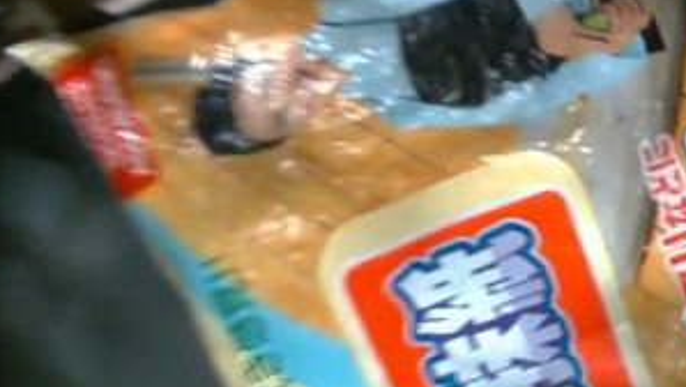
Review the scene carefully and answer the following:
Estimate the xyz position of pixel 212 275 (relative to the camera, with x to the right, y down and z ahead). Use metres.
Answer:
(-0.022, 0.014, 0.135)

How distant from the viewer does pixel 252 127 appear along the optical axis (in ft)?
0.436

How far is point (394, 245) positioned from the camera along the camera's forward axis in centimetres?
13.3

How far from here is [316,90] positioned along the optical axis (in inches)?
5.19

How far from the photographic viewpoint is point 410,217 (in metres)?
0.133

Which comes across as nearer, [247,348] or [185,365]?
[247,348]

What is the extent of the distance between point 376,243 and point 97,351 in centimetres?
8.1

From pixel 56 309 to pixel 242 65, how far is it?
0.267 ft

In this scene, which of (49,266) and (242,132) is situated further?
(49,266)

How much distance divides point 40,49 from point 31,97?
0.025 m

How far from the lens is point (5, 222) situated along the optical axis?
6.96 inches

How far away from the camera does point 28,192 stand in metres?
0.177

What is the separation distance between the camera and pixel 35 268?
0.585 ft

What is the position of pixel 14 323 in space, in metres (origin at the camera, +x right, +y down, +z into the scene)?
(-0.072, 0.029, 0.178)

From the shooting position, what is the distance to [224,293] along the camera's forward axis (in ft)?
0.445

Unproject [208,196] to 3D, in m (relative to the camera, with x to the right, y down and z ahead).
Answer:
(-0.023, 0.001, 0.134)

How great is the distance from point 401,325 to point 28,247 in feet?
0.301

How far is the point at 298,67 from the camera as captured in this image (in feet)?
0.433

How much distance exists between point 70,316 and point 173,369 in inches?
1.01
